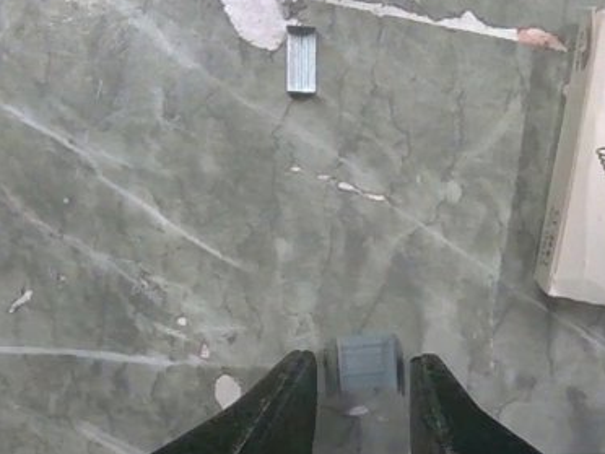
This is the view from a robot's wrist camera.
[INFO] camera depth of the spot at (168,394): 15.5cm
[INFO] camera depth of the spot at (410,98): 14.5cm
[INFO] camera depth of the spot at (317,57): 14.5cm
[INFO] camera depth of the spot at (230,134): 14.8cm
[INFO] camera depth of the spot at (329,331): 15.1cm
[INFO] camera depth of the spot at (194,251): 15.1cm
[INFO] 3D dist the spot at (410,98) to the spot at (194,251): 5.5cm
